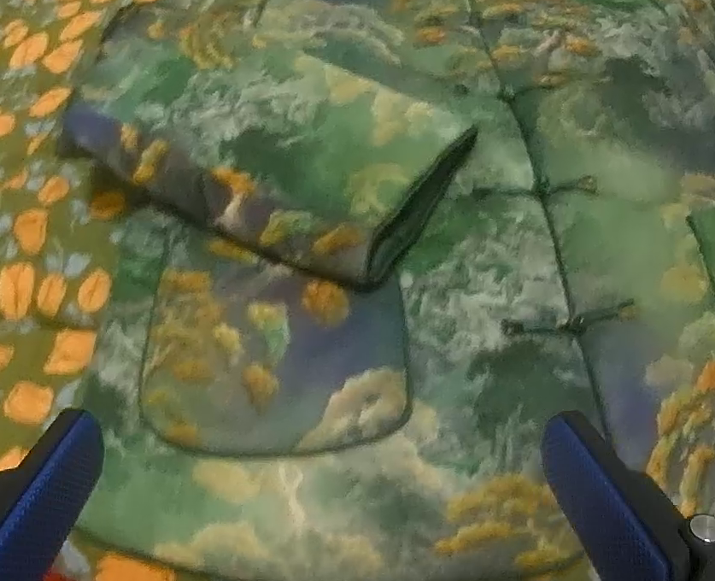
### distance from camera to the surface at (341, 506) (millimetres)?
236

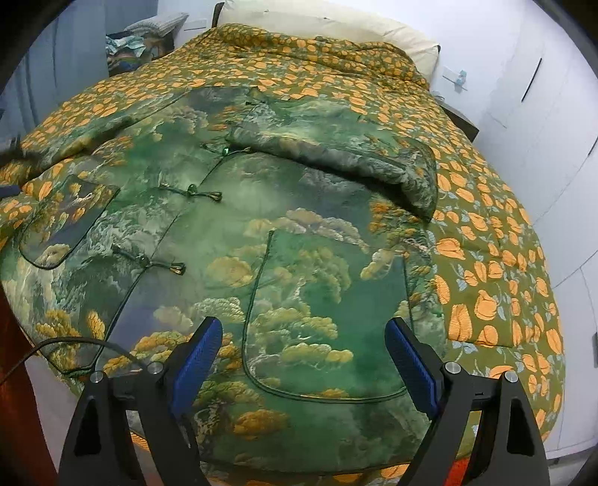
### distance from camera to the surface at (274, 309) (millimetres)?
164

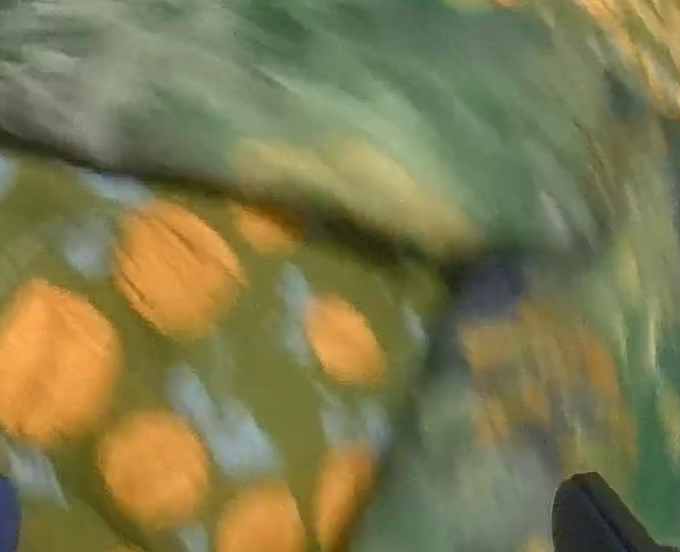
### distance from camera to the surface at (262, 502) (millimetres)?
162

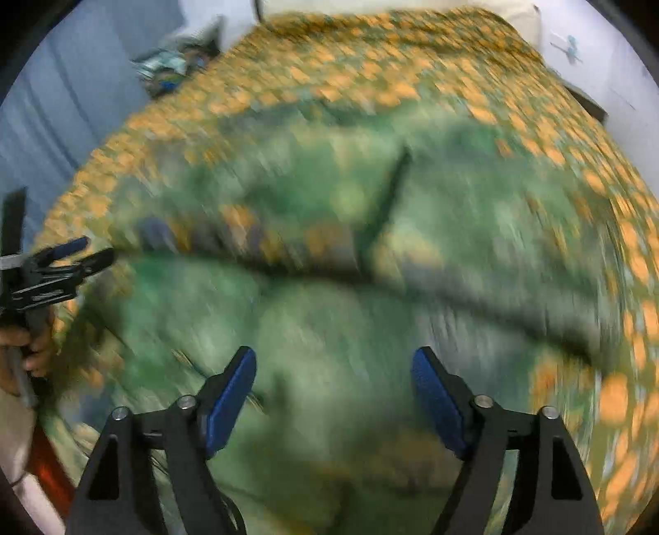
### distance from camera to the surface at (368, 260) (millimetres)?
156

